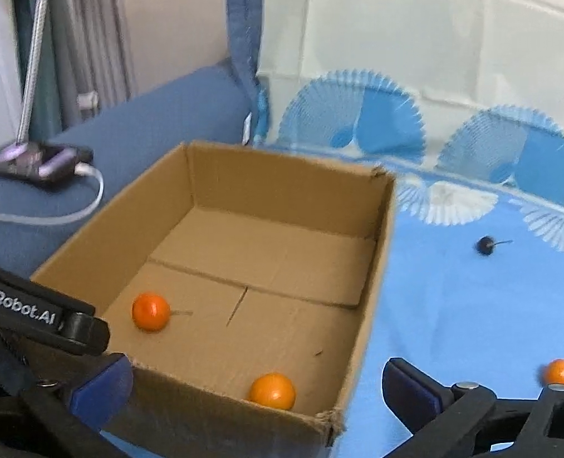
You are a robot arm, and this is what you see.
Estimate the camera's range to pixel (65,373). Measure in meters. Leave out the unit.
0.29
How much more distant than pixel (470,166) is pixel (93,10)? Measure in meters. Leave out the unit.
0.20
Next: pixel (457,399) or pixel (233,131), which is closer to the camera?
pixel (457,399)
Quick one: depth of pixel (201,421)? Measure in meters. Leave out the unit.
0.26
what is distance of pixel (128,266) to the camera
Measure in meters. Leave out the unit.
0.46
